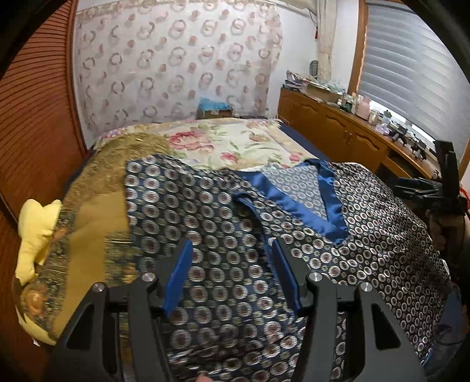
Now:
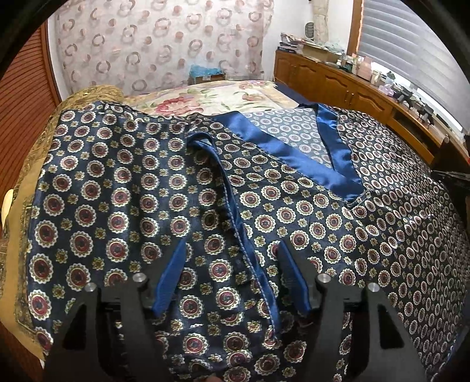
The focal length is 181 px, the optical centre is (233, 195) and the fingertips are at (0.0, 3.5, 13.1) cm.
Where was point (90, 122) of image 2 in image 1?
[156, 175]
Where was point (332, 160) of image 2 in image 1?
[328, 214]
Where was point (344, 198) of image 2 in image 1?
[334, 241]
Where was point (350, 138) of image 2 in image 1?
[342, 193]
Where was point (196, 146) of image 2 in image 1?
[240, 202]
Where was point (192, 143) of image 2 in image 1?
[237, 199]
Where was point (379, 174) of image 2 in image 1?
[362, 222]
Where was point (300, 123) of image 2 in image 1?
[306, 181]
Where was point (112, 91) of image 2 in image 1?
[163, 143]
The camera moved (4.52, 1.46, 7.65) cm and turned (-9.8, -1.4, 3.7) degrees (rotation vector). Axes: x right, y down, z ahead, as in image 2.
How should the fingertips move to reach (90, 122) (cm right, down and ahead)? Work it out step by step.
In image 1: (156, 175)
Lens distortion: too large to triangulate
Estimated depth ≈ 11.8 cm
Right of the camera ≈ -13.3 cm
Down from the camera ≈ -6.8 cm
From the fingertips = (right, down, depth) − fingertips = (-13.3, -6.8, 11.8) − (0.0, 3.5, 13.1) = (-13.3, -10.3, -1.3) cm
Between the fingers? no
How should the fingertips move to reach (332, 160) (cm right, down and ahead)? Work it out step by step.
In image 1: (328, 214)
Lens distortion: too large to triangulate
Estimated depth ≈ 17.6 cm
Right of the camera ≈ 11.1 cm
Down from the camera ≈ -3.8 cm
From the fingertips = (right, down, depth) − fingertips = (11.1, -3.8, 17.6) − (0.0, 3.5, 13.1) = (11.1, -7.3, 4.5) cm
Between the fingers? no
